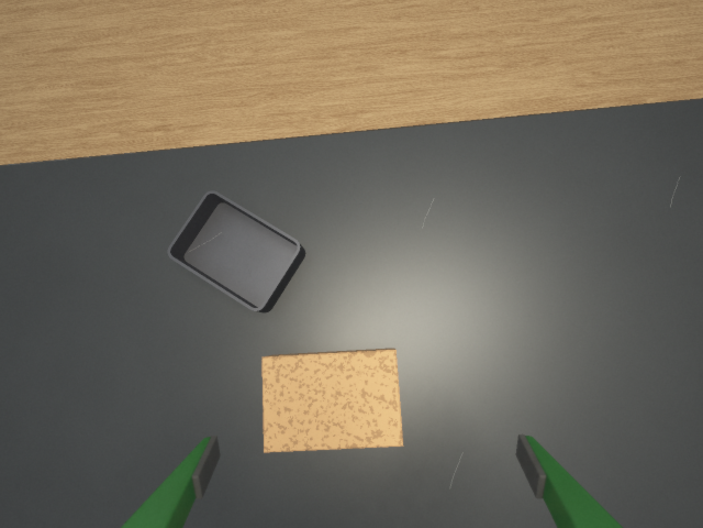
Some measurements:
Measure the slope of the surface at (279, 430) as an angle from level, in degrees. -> 0°
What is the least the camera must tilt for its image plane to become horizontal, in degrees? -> 10°
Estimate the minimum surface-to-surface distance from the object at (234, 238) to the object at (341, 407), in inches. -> 1 inch
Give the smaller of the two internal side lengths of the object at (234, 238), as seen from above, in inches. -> 2 inches
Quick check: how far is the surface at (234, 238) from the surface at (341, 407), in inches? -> 5 inches
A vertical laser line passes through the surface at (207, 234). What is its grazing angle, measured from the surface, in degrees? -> 89°
